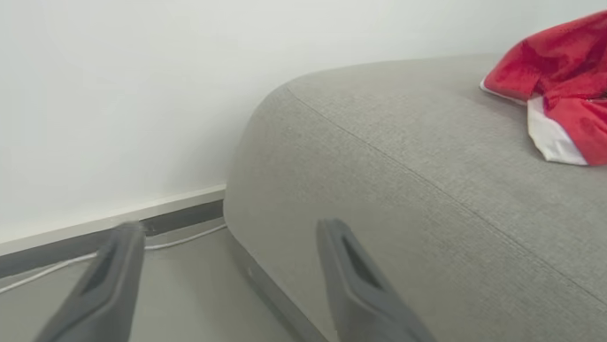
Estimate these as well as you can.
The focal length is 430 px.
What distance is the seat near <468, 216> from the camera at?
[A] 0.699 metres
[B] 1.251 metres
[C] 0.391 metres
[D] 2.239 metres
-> [C] 0.391 metres
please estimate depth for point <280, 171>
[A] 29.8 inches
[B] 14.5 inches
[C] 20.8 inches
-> [C] 20.8 inches
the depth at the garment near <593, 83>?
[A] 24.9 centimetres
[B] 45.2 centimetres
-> [B] 45.2 centimetres
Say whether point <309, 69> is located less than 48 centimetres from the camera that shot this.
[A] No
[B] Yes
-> [A] No
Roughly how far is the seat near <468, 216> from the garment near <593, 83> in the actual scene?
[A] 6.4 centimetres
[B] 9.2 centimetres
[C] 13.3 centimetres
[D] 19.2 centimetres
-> [D] 19.2 centimetres
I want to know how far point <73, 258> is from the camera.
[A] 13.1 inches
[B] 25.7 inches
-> [B] 25.7 inches
